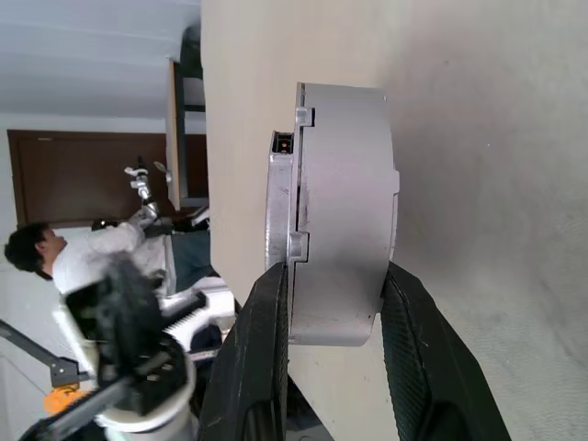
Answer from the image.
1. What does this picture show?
A wrist-camera view shows black gripper fingers at a grey part with a curved face over a pale surface, with a person and robotic equipment in the background, which appears turned sideways.
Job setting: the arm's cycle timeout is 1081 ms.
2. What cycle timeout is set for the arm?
1081 ms
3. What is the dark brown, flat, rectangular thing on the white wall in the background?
It looks like a brown wooden door.
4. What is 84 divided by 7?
84 divided by 7 is 12.
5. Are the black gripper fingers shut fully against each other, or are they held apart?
They are held apart, partly open around a grey part.
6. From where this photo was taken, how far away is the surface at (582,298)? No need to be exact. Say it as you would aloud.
ninety millimetres
